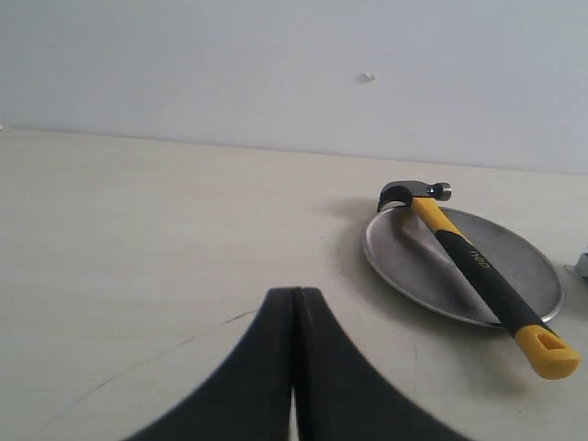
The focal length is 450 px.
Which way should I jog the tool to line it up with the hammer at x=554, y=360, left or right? right
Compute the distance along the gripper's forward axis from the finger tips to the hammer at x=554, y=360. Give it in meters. roughly 0.146 m
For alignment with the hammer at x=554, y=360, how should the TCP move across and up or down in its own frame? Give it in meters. right by 0.172 m and down by 0.134 m
